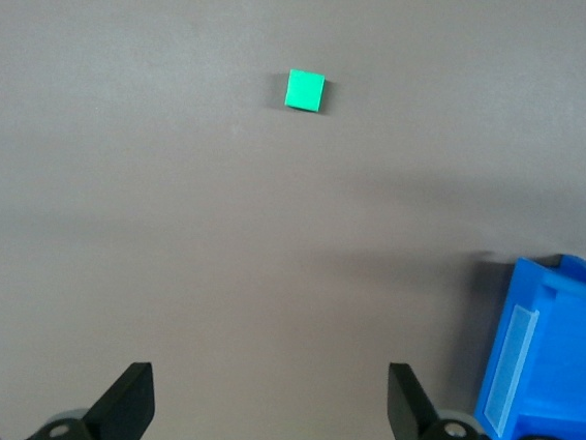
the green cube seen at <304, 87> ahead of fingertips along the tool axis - 24.3cm.
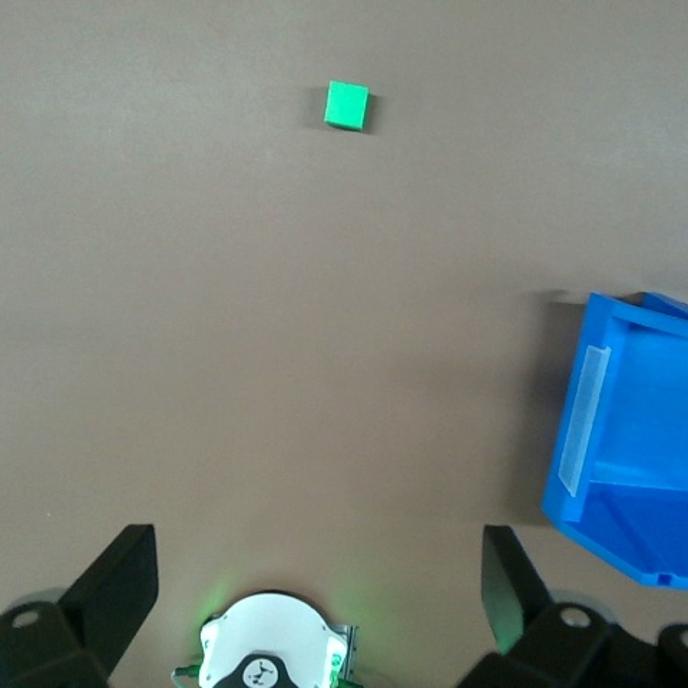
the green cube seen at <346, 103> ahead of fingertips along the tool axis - 35.6cm.
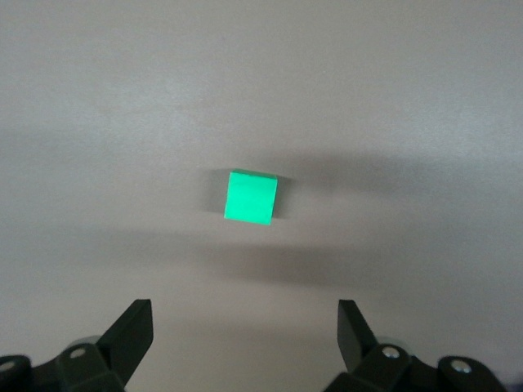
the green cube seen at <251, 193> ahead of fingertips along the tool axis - 7.1cm.
